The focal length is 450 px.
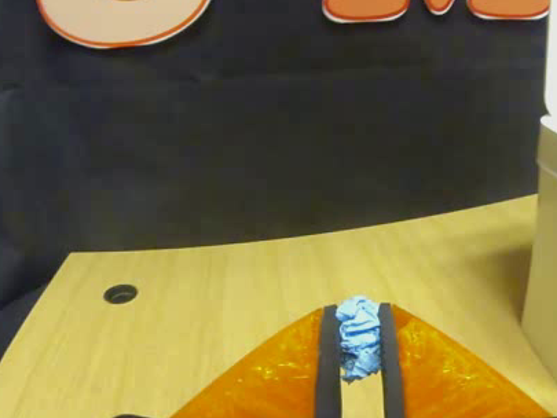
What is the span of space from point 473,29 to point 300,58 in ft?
0.852

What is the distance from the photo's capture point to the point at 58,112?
571mm

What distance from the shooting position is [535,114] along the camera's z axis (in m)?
0.622

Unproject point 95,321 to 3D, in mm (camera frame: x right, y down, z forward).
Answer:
(-264, 192, 583)

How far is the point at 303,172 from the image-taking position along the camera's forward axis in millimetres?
656

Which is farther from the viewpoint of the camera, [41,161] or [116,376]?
[41,161]

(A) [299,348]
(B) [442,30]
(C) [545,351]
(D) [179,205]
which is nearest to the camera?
(A) [299,348]

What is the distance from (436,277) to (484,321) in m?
0.116

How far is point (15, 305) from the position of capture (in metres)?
0.667

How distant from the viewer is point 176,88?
1.847 feet

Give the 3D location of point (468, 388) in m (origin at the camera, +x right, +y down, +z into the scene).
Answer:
(0.044, 0.054, 0.096)

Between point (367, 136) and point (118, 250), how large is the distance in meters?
0.468

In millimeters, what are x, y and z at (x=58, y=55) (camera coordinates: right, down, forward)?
(-316, -220, 526)

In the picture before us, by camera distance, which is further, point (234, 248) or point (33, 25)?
point (234, 248)

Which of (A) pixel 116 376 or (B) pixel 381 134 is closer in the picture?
(A) pixel 116 376

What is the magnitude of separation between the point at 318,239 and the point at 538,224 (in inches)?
15.27

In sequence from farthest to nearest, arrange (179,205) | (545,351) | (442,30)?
(179,205) → (442,30) → (545,351)

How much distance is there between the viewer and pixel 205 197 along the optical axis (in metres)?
0.671

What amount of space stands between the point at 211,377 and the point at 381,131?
17.64 inches

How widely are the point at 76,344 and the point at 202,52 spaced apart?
1.569ft

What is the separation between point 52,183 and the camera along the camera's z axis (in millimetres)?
631

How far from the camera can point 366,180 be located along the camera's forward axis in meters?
0.673

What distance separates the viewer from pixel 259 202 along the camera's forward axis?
2.240 feet
